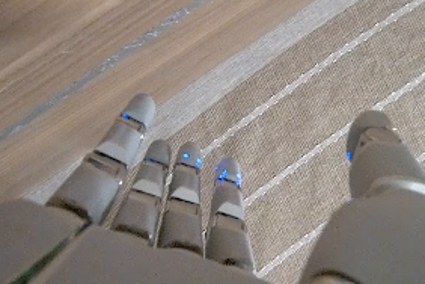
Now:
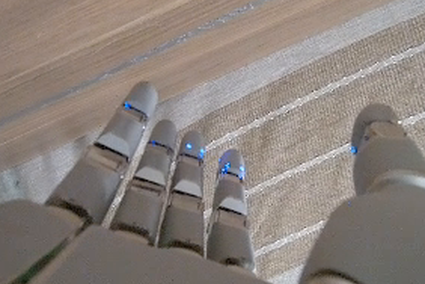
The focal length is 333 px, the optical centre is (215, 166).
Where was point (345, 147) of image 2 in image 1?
[317, 148]
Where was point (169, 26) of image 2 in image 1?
[86, 51]
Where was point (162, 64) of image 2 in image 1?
[92, 98]
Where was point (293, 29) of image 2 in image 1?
[238, 32]
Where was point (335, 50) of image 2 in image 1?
[286, 47]
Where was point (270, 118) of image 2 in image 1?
[231, 133]
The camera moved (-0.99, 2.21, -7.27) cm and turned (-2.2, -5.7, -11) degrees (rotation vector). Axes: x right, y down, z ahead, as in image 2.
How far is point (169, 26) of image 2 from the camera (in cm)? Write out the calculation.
In image 1: (86, 51)
Lens distortion: small, but non-square pixels can throw off triangulation
Depth ~ 34.4 cm
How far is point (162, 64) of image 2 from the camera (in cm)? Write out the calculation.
In image 1: (92, 98)
Lens distortion: small, but non-square pixels can throw off triangulation
Depth ~ 44.7 cm
